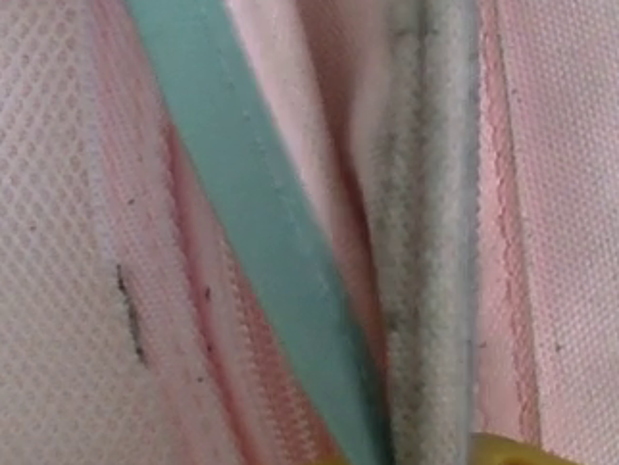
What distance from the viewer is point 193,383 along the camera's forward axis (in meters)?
0.097

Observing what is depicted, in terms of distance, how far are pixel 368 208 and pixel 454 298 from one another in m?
0.012

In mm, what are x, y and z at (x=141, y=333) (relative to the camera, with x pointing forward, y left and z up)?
(99, 21, -13)

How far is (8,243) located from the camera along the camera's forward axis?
9.9 cm

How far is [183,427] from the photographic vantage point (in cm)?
9.9

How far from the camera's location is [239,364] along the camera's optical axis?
92 millimetres

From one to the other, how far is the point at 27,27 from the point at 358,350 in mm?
60

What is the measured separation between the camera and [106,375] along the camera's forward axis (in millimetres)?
100

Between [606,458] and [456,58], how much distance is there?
0.183 feet

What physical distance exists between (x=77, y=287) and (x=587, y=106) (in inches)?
2.69

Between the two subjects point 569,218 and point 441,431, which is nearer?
point 441,431

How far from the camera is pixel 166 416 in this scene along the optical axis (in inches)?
3.92

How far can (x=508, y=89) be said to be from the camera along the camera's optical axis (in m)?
0.091

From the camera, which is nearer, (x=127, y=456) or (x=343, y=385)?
(x=343, y=385)

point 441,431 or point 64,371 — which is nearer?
point 441,431

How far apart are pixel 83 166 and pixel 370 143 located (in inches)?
1.64

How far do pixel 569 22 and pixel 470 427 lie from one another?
0.176 ft

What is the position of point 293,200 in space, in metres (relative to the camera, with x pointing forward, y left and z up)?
(0.070, 0.001, 0.003)

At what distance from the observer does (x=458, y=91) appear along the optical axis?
70 millimetres

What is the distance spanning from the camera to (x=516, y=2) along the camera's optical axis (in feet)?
0.301

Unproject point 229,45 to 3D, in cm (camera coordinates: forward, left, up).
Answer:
(7.1, 0.7, 1.8)
